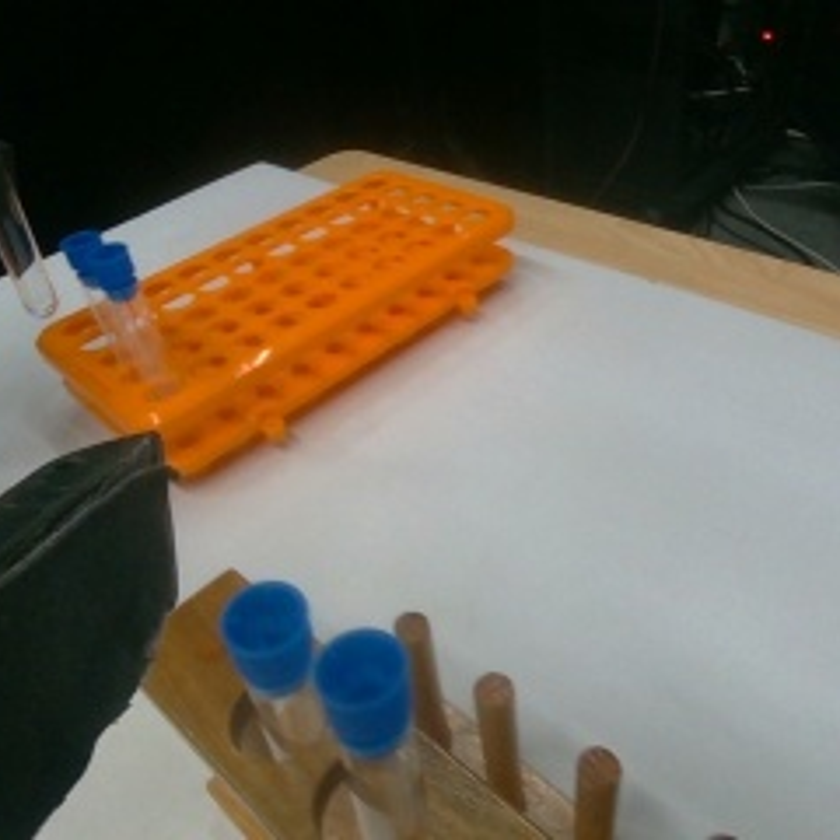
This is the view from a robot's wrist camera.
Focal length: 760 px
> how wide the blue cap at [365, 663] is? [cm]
1.4 centimeters
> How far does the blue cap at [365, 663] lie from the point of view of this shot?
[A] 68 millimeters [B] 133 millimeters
B
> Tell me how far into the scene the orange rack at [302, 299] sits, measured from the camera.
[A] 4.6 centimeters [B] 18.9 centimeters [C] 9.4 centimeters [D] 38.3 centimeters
D
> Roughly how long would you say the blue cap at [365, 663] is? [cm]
2.1 centimeters
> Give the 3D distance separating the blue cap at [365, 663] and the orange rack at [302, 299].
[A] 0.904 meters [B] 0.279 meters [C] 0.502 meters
B
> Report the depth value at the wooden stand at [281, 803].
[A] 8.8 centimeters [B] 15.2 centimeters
B
